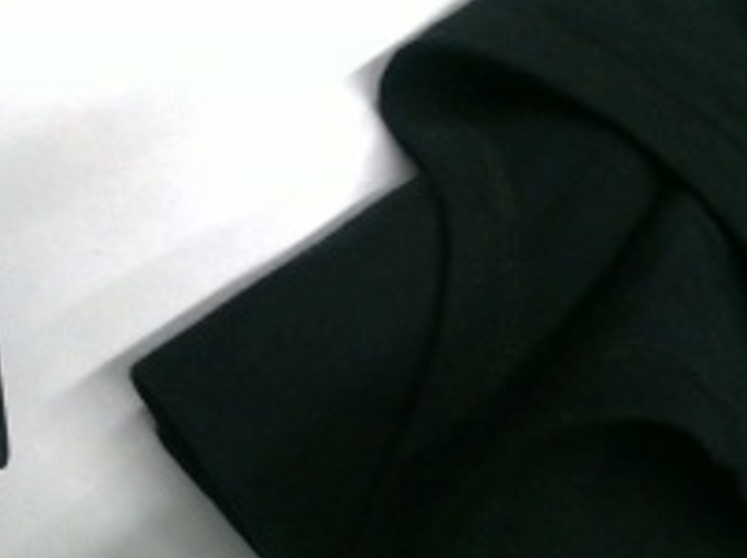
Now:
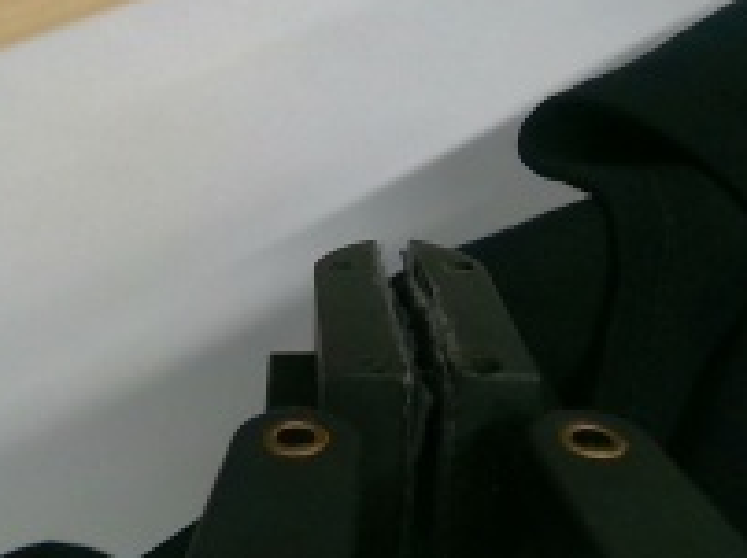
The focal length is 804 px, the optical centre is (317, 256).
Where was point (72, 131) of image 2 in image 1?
out of view
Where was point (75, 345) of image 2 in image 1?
out of view
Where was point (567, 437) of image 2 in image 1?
on the gripper
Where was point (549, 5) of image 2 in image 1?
out of view
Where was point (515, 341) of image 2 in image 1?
on the gripper
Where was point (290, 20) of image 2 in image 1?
out of view
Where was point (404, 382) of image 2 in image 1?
on the gripper
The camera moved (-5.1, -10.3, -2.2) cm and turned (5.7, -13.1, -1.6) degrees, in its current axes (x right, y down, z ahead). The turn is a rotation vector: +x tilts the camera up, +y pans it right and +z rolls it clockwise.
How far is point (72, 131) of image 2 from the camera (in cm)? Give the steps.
Same point in image 1: out of view, so can't triangulate
Depth: about 25.9 cm
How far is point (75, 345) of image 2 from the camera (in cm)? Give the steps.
Same point in image 1: out of view, so can't triangulate
Depth: about 22.0 cm
